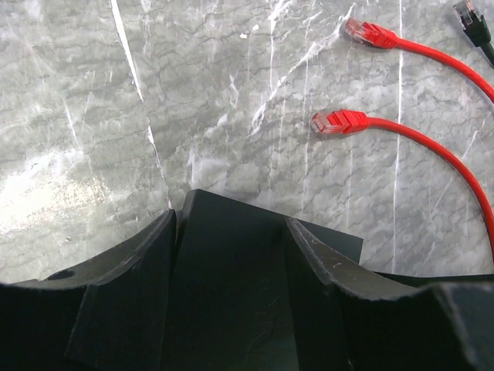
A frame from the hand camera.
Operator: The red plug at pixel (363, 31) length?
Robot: Somewhere around 41 mm.
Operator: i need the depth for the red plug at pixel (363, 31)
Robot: 207 mm.
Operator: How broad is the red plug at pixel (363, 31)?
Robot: Looks like 13 mm.
